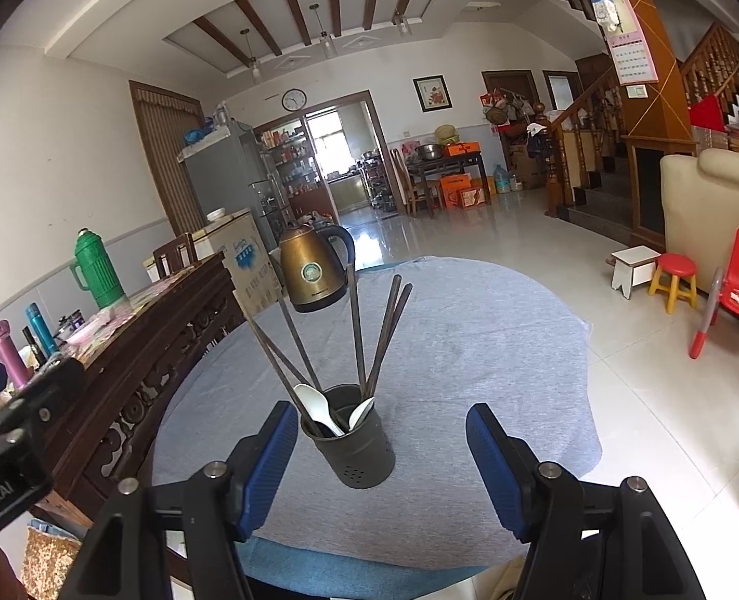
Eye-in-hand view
Of the surface at x=443, y=235 and the surface at x=479, y=211, the more distant from the viewpoint is the surface at x=479, y=211.
In the comparison between the surface at x=376, y=111 and the surface at x=324, y=394, the closer to the camera is the surface at x=324, y=394.
The distance between the lens and the surface at x=461, y=55 is 3.77m.
The z-distance from the camera to the surface at x=418, y=436 is 0.37m.
In camera coordinates, the surface at x=255, y=195 has a depth of 2.90m.
